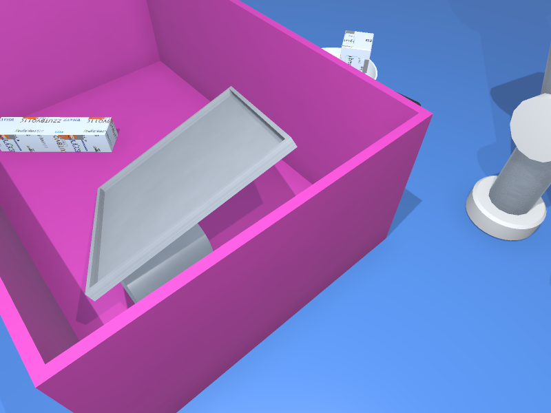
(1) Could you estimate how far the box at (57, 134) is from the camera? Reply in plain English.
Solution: Looks like 65.8 cm.
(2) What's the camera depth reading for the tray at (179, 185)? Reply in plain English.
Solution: I'd estimate 47.4 cm.
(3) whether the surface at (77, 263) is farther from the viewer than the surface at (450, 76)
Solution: no
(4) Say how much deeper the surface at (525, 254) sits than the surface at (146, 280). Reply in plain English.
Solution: Something like 11.7 cm.
